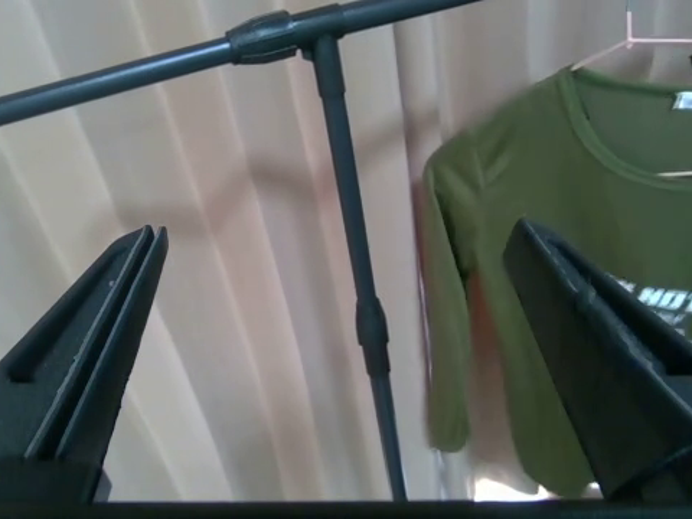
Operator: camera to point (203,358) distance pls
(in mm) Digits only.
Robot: 707
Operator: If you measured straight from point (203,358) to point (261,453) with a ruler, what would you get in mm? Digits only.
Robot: 276
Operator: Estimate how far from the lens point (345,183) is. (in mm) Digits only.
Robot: 394
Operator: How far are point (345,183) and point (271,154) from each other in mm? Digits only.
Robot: 251
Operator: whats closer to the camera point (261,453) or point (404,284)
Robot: point (404,284)
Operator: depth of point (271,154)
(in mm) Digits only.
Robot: 613
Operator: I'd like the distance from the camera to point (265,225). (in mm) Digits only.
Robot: 636
